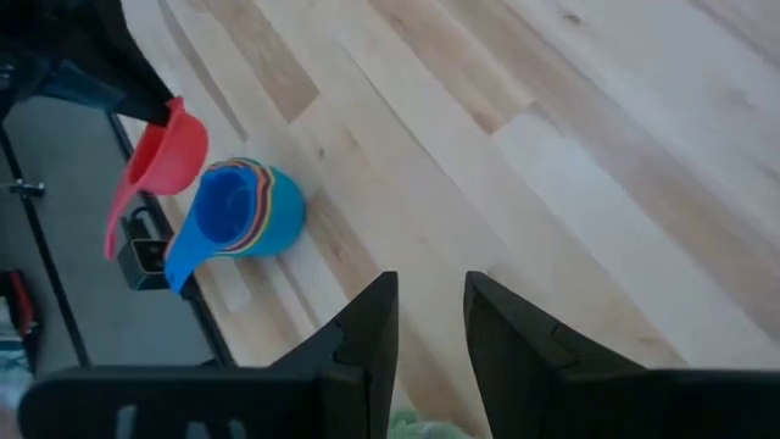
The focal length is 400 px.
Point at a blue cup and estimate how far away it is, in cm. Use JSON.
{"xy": [245, 215], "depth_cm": 34.2}
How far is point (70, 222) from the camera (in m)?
1.908
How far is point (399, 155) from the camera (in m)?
0.340
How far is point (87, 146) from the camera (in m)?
1.911
